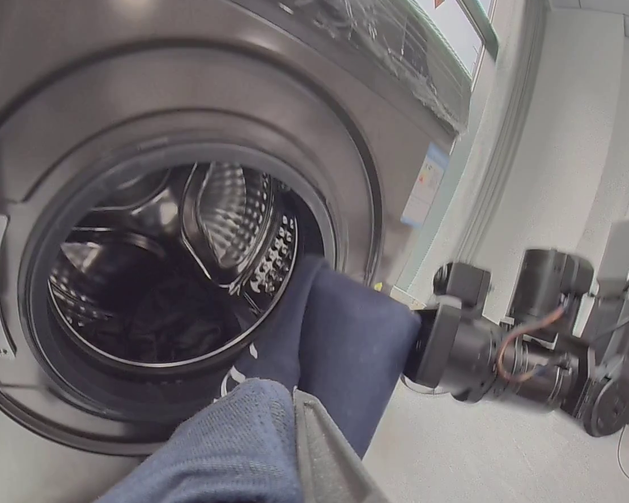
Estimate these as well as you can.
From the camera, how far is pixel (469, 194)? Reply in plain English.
71.0 inches or so.
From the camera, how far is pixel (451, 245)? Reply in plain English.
73.5 inches or so.
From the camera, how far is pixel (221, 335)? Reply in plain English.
16.7 inches or so.
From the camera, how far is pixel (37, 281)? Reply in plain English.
6.2 inches or so.
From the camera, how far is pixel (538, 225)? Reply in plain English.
79.4 inches or so.
